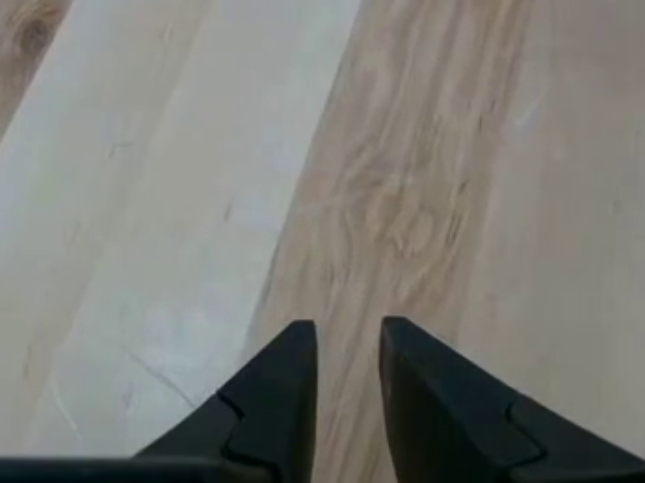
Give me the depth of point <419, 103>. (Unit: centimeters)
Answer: 16.0 centimeters, roughly.
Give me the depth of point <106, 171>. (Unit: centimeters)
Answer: 16.1 centimeters, roughly.
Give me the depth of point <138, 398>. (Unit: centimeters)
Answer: 14.0 centimeters, roughly.
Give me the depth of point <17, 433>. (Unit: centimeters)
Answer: 13.9 centimeters, roughly.
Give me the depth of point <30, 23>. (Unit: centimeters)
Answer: 18.1 centimeters, roughly.
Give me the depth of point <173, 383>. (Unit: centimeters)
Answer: 14.0 centimeters, roughly.
